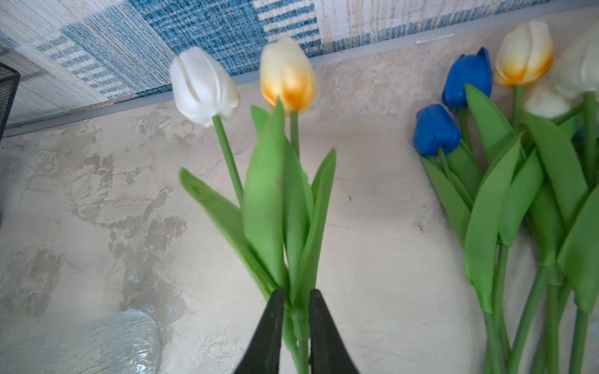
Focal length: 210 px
the move, not forward, that aims the claw at the tulip located at [437, 135]? Tell me briefly.
Adjust 0.117 m right and 0.044 m up.
How much more must the gripper move forward for its fingers to be level with the tulip located at [437, 135]? Tell me briefly.
The tulip located at [437, 135] is 0.107 m ahead.
